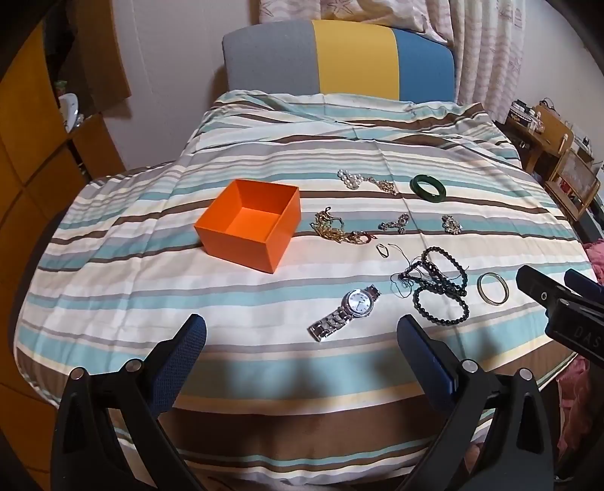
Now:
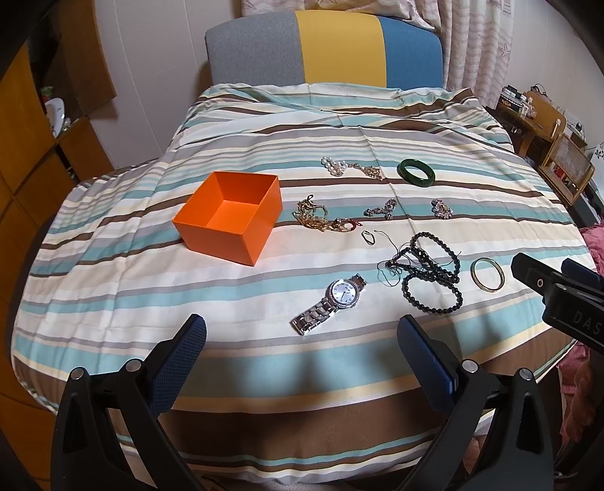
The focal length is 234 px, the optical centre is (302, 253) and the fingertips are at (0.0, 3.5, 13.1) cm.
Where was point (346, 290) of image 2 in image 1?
[361, 300]
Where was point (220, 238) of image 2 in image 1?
[241, 244]
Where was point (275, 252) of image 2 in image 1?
[294, 261]
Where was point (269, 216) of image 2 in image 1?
[289, 226]
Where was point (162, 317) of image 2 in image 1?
[178, 319]
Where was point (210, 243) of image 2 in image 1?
[230, 249]
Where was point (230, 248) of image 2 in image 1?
[251, 255]
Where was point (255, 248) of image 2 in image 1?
[275, 256]
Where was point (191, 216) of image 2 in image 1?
[212, 222]
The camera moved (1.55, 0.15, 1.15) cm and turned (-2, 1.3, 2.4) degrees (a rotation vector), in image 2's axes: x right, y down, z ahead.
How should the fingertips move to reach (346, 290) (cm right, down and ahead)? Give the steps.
Match in image 1: (361, 300)
Lens distortion: too large to triangulate
Estimated depth ≈ 24.5 cm
Right of the camera ≈ 4.8 cm
Down from the camera ≈ 4.0 cm
Offset = (right, down, depth) − fingertips = (4.8, 4.0, 24.5) − (0.0, 3.5, 13.1) = (4.8, 0.5, 11.4) cm
Between the fingers? no
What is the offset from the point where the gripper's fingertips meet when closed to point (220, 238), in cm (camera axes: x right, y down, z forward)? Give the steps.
Match in image 1: (241, 244)
Lens distortion: too large to triangulate
Estimated depth ≈ 24.3 cm
Right of the camera ≈ -8.9 cm
Down from the camera ≈ -1.6 cm
Offset = (right, down, depth) − fingertips = (-8.9, -1.6, 24.3) − (0.0, 3.5, 13.1) = (-8.9, -5.1, 11.2) cm
Between the fingers? no
